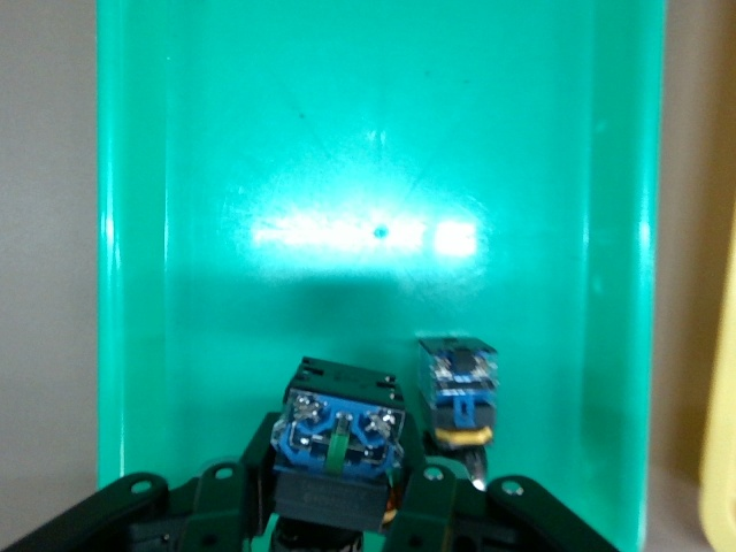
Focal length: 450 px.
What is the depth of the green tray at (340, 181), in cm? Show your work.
True span ≈ 24.8 cm
Edge pixels: (100, 275), (652, 275)
Span in pixels = 652 − 100 = 552 px
Distance from the camera = focal length × true span ÷ span in pixels = 450 × 24.8 ÷ 552 = 20.2 cm
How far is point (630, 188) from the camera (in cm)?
20.6
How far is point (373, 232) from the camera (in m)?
0.222
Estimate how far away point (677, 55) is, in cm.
22.4
